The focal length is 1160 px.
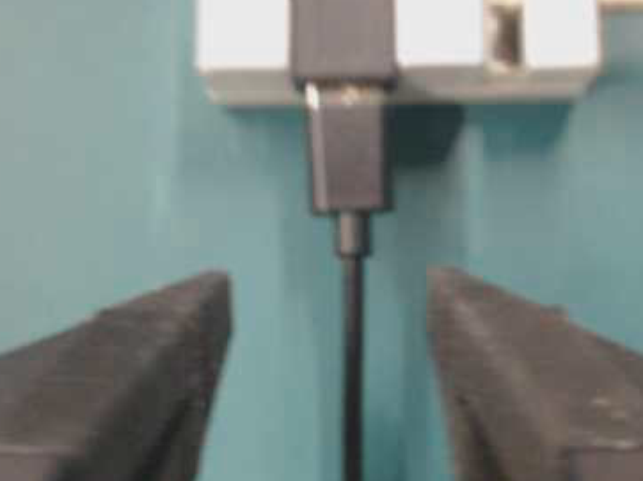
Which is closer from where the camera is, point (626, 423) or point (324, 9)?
point (626, 423)

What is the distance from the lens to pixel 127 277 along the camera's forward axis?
0.685 feet

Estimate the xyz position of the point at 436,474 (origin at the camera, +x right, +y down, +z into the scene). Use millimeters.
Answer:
(20, 41, 200)

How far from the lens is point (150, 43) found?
0.221m

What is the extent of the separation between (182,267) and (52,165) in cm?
3.1

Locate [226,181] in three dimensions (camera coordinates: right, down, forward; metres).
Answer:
(-0.017, -0.011, 0.214)

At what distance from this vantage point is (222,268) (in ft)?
0.687

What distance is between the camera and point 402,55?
0.195 m

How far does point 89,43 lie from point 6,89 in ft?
0.059

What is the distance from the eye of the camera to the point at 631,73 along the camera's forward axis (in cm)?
21.9

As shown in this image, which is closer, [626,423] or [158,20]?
[626,423]

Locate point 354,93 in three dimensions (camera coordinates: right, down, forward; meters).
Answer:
(0.005, -0.024, 0.193)

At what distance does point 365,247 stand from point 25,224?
65 millimetres

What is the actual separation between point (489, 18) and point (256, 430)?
0.270ft

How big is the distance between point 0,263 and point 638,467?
0.499 ft

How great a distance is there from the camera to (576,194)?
0.697ft

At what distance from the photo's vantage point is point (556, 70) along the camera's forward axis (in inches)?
7.88

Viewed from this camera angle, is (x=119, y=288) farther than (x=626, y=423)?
Yes

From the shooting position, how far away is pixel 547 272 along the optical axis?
209 millimetres

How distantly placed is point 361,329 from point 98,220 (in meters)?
0.056

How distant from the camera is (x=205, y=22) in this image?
0.649 feet
